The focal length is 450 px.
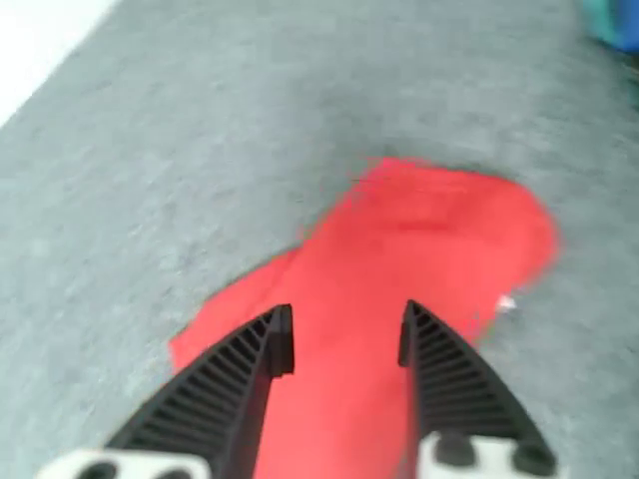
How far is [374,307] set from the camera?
312 mm

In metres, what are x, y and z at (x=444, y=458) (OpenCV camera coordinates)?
(0.020, 0.035, 0.072)

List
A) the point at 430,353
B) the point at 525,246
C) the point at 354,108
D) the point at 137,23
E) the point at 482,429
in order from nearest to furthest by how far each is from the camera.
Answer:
1. the point at 482,429
2. the point at 430,353
3. the point at 525,246
4. the point at 354,108
5. the point at 137,23

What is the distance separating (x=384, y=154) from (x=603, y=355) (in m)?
0.193

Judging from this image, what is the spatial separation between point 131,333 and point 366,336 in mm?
178

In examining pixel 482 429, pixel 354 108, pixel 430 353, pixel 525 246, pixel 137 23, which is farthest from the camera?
pixel 137 23

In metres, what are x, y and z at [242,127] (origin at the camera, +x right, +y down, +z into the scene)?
(-0.060, -0.089, 0.355)

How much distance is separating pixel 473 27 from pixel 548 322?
0.217 m

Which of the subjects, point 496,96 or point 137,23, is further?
point 137,23

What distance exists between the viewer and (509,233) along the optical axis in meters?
0.297

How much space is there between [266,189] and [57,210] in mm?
179

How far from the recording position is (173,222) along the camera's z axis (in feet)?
1.153

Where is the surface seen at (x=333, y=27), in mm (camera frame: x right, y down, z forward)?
(13, -167, 355)

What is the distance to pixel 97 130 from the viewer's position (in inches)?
14.95

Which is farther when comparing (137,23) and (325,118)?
(137,23)

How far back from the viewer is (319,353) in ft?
1.027

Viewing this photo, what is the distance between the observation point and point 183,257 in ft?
1.131

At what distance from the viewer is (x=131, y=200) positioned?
362 mm

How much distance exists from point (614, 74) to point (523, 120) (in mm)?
68

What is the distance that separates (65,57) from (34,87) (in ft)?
0.124

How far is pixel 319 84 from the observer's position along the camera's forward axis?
349 mm

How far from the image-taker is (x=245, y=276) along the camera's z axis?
1.094 ft
